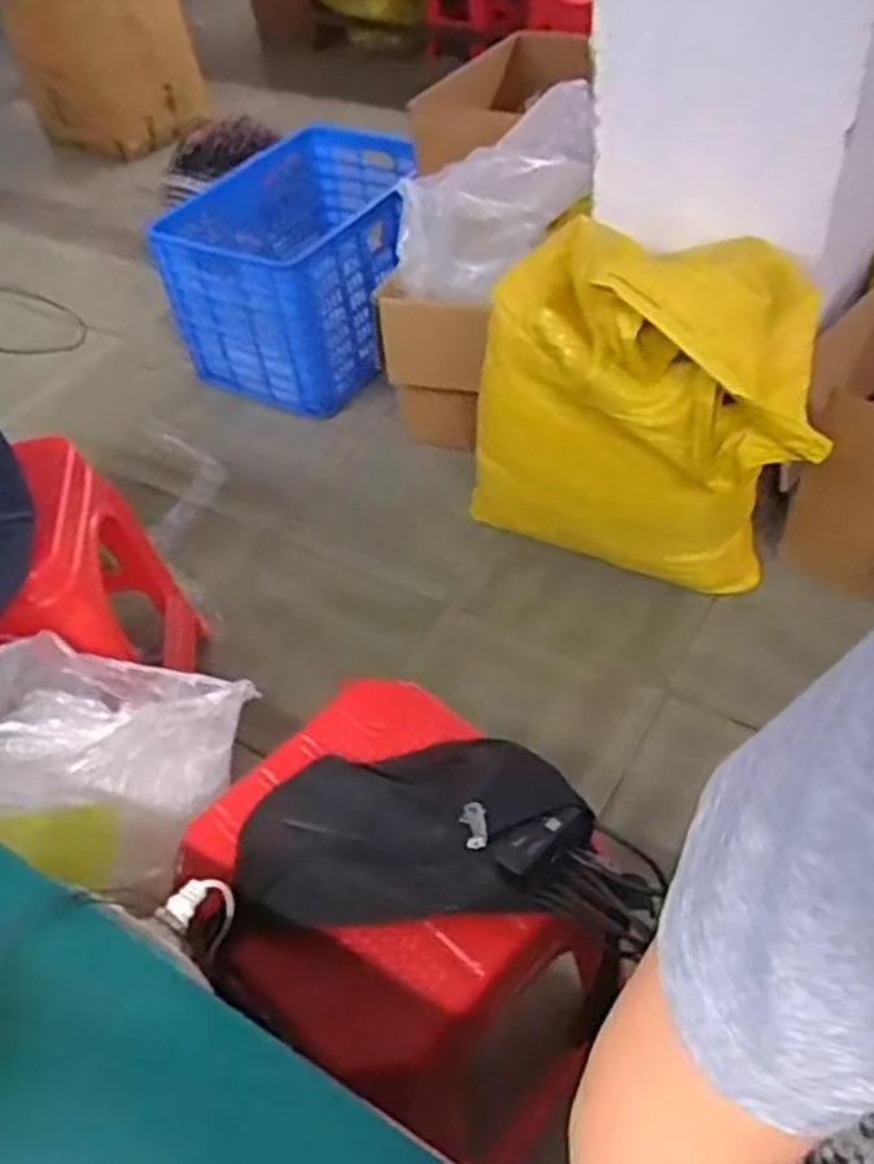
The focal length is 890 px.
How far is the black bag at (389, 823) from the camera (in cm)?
70.2
